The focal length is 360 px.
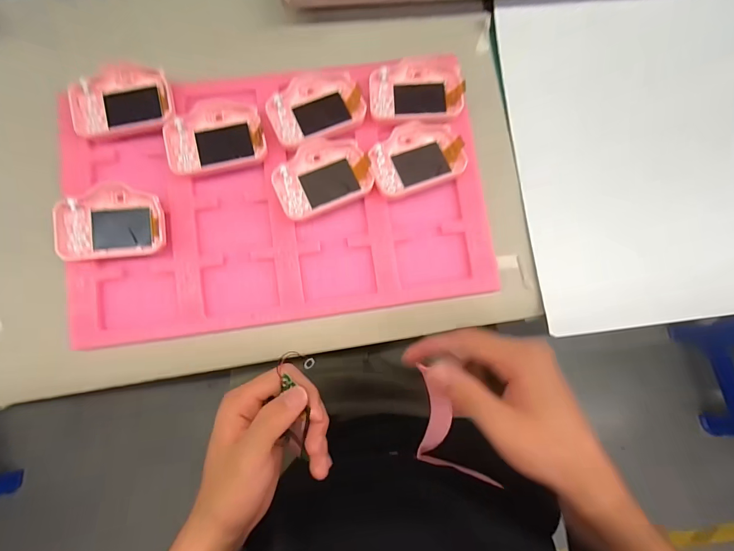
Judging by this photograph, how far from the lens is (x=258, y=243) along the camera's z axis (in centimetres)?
32.4

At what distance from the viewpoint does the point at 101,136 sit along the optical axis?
1.055 feet

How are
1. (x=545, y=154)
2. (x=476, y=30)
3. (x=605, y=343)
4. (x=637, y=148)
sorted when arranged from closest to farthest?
(x=476, y=30), (x=637, y=148), (x=545, y=154), (x=605, y=343)

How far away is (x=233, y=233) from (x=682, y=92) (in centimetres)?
59.5

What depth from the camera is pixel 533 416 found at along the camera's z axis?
0.770 ft

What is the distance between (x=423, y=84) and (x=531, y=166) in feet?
1.46

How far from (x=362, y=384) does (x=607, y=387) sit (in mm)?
1114

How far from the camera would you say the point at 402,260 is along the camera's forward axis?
1.073 feet

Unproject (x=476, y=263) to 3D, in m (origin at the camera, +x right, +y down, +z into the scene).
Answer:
(0.098, -0.011, 0.325)

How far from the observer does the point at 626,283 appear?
2.059 feet

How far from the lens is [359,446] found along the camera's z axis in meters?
0.40

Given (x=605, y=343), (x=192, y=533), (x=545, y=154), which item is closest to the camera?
(x=192, y=533)

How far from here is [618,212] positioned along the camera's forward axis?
0.61 meters

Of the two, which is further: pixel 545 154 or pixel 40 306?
pixel 545 154

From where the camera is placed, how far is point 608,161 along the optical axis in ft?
1.95

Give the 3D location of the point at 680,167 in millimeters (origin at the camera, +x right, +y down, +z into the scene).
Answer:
(437, -150, 505)

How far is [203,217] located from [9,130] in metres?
0.20

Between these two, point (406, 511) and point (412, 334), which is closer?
point (412, 334)

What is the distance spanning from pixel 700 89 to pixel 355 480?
634mm

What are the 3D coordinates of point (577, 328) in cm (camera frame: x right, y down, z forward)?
(42.1, 10.6, 72.3)

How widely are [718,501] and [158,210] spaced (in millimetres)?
1542

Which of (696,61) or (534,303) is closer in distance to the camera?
(534,303)

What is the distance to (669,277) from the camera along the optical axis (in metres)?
0.56
